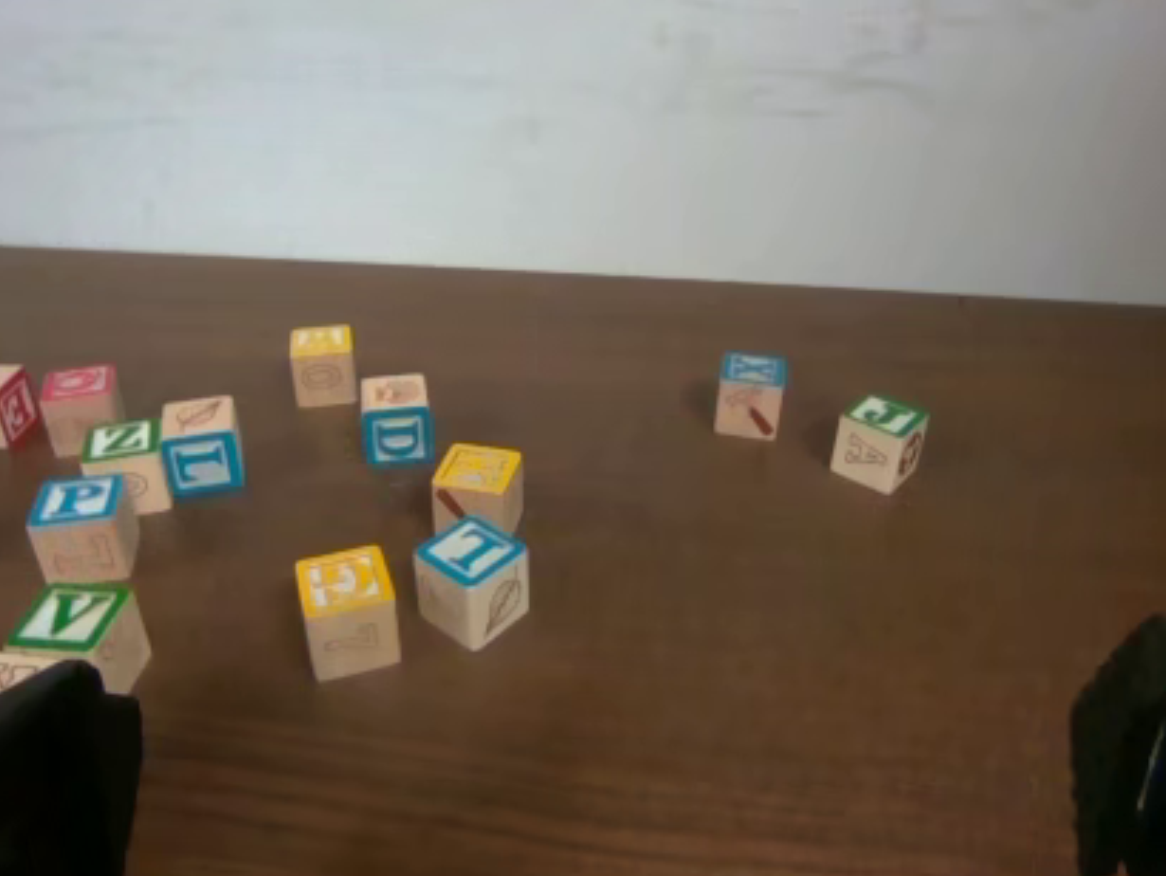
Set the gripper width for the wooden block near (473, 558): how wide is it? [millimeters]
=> 45 mm
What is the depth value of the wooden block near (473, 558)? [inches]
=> 13.1 in
